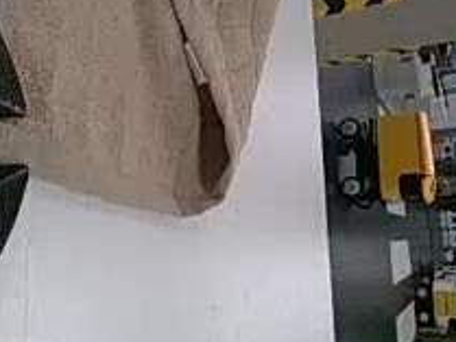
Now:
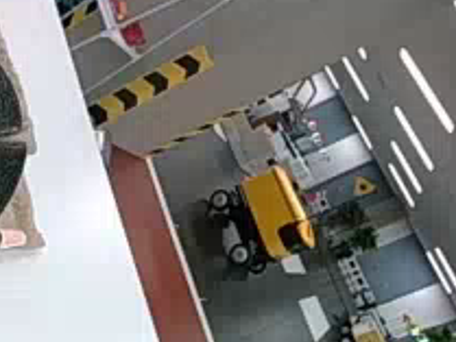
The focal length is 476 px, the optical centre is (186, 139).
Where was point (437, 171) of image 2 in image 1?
out of view
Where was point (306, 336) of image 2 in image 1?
[386, 276]
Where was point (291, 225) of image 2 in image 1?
[416, 176]
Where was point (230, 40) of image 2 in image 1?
out of view
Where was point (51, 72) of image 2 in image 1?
[300, 61]
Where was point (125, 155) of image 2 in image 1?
hidden
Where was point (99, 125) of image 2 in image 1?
hidden
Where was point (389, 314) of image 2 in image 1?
out of view
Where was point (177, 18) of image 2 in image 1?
out of view
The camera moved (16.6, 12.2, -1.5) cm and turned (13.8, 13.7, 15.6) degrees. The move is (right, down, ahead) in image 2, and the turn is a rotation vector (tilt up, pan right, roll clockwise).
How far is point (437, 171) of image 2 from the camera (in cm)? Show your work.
Match in image 1: out of view, so can't triangulate
Estimated depth ~ 777.4 cm
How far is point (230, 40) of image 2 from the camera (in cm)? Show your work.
Match in image 1: out of view, so can't triangulate
Estimated depth ~ 236.2 cm
